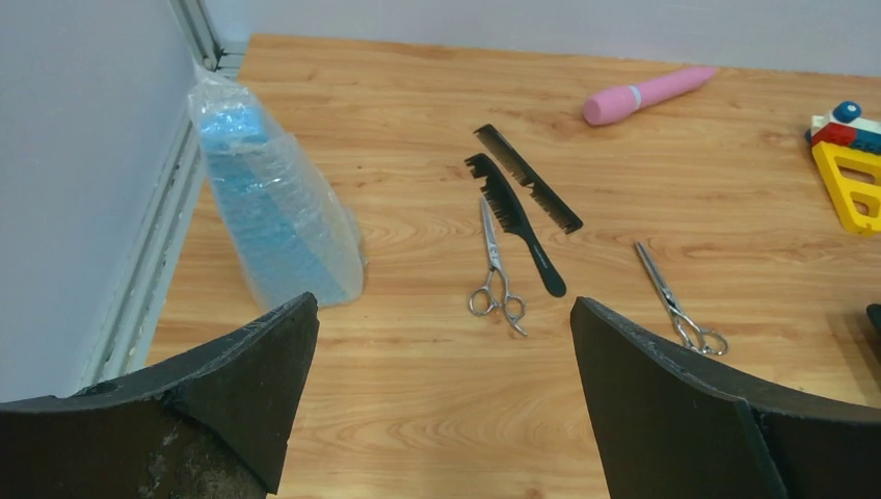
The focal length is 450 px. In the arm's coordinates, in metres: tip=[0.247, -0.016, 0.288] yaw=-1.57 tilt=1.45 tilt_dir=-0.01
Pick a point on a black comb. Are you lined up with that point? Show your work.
Black comb: at (497, 189)
Where the gripper would land if lowered straight down: (422, 447)
Gap right in the picture ~ 0.078 m
Gap up in the picture ~ 0.283 m
Picture right, in the arm's axes = (cos(yaw), sin(yaw)) = (cos(-1.57), sin(-1.57)) = (0.001, -1.000)
Picture up, in the arm's axes = (-sin(yaw), cos(yaw)) = (1.000, 0.001)
Move = gap right * picture right + gap up * picture up = 0.078 * (0.001, -1.000) + 0.283 * (1.000, 0.001) = (0.283, -0.078) m
Goal = tip + move = (0.247, -0.016) + (0.283, -0.078) = (0.530, -0.094) m
Length of the move = sqrt(0.283**2 + (-0.078)**2) = 0.294 m
Lined up (within 0.02 m)? 0.294 >= 0.02, so no
